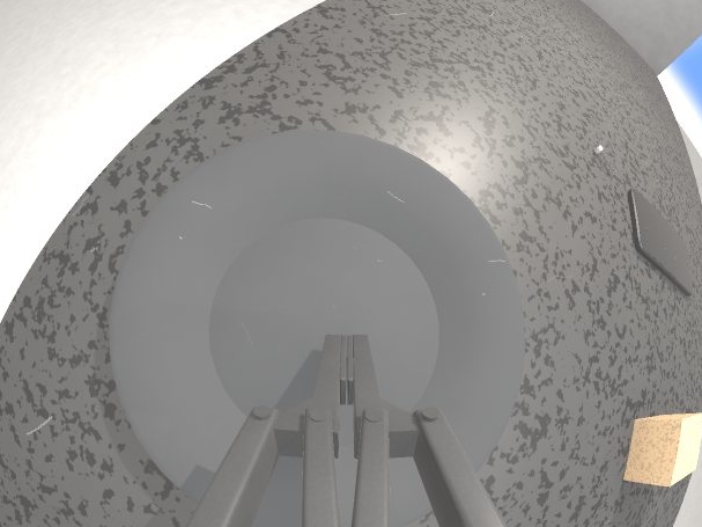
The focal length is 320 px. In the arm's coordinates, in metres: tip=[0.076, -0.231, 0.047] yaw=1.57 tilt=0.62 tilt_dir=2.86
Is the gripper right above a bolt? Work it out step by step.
Bolt: at (599, 151)
Spot straight below the gripper: (344, 347)
Gap right in the picture ≈ 0.239 m
Gap up in the picture ≈ 0.157 m
Picture right, in the arm's axes = (cos(yaw), sin(yaw)) = (cos(1.57), sin(1.57)) = (0.001, 1.000)
Picture up, in the arm's axes = (-sin(yaw), cos(yaw)) = (-1.000, 0.001)
Move = gap right × picture right + gap up × picture up = 0.239 × (0.001, 1.000) + 0.157 × (-1.000, 0.001) = (-0.157, 0.239) m
Target = tip + move = (0.076, -0.231) + (-0.157, 0.239) = (-0.081, 0.008) m
Distance to move = √((-0.157)² + 0.239²) = 0.286 m
Lined up (within 0.02 m)? 0.286 ≥ 0.02, so no
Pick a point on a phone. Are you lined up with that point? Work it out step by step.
Phone: at (659, 242)
Spot straight below the gripper: (344, 347)
Gap right in the picture ≈ 0.313 m
Gap up in the picture ≈ 0.072 m
Picture right, in the arm's axes = (cos(yaw), sin(yaw)) = (cos(1.57), sin(1.57)) = (0.001, 1.000)
Picture up, in the arm's axes = (-sin(yaw), cos(yaw)) = (-1.000, 0.001)
Move = gap right × picture right + gap up × picture up = 0.313 × (0.001, 1.000) + 0.072 × (-1.000, 0.001) = (-0.072, 0.313) m
Target = tip + move = (0.076, -0.231) + (-0.072, 0.313) = (0.004, 0.082) m
Distance to move = √((-0.072)² + 0.313²) = 0.321 m
Lined up (within 0.02 m)? 0.321 ≥ 0.02, so no
